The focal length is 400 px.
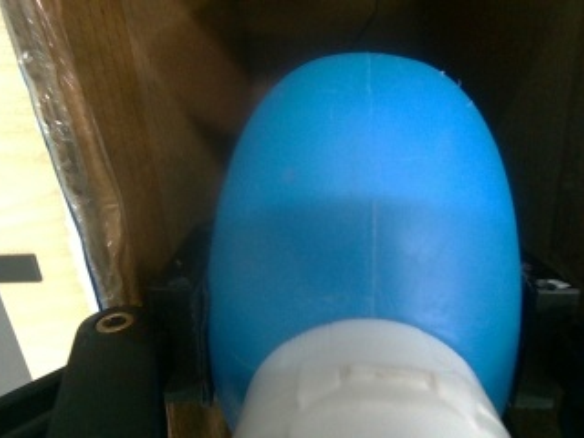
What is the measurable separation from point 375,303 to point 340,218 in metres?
0.015

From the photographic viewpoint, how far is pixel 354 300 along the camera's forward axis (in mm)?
65

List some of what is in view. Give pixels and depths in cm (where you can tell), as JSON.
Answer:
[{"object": "blue plastic bottle", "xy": [369, 183], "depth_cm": 6.7}, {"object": "white cap", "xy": [371, 387]}]

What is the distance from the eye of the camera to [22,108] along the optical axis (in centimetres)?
24.5

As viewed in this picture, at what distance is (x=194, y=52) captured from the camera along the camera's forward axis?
122 mm

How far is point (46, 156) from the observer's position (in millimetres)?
254

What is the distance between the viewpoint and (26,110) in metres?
0.245

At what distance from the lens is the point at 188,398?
77 mm

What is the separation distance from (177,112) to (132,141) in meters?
0.028

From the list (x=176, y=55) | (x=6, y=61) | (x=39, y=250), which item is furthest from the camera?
(x=39, y=250)

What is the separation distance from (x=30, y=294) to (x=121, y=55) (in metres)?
0.281

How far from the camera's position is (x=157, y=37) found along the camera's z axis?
96mm

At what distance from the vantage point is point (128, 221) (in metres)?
0.078

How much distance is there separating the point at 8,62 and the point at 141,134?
0.216 metres

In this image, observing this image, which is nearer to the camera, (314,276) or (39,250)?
(314,276)

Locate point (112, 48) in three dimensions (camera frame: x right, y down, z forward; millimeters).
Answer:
(-34, -33, 76)

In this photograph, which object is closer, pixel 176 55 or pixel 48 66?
pixel 48 66

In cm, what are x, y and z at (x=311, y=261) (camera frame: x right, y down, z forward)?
(0.3, 0.7, 6.7)
